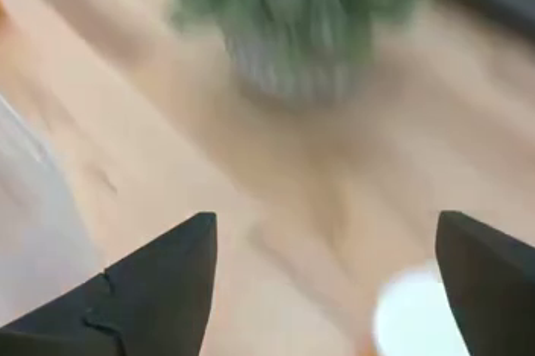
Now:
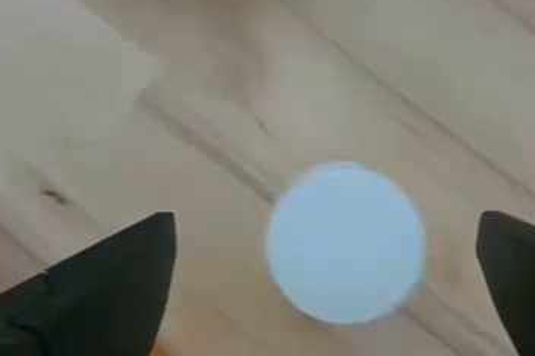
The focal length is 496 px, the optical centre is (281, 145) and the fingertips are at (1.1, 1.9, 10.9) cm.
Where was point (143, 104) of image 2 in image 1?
[253, 239]
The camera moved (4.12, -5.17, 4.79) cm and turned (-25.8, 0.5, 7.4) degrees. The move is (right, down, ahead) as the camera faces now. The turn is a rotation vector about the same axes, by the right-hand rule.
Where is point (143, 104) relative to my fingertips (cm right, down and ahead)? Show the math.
In image 1: (253, 239)
Lens distortion: small
Corrected for the turn = (253, 239) rotated by (25.8, -0.5, -7.4) degrees = (246, 15)
Parallax in x = 246 - 143 = 103 px
Pixels from centre = 246 - 281 = -35 px
Depth = (focal length * move right - pixels from centre * move ahead) / parallax = (496 * 4.12 - (-35) * 4.79) / 103 = (2043.52 - (-167.65)) / 103 = 2211.17 / 103 = 21.5 cm
Right of the camera = (x - centre x) * depth / focal length = (143 - 281) * 21.5 / 496 = -6.0 cm
Down from the camera = (y - centre y) * depth / focal length = (104 - 145) * 21.5 / 496 = -1.8 cm
From the fingertips = (right, down, depth) - fingertips = (-6.0, -1.8, 21.5) - (1.1, 1.9, 10.9) = (-7.1, -3.7, 10.6) cm
Would closing now pinch that exact spot? no
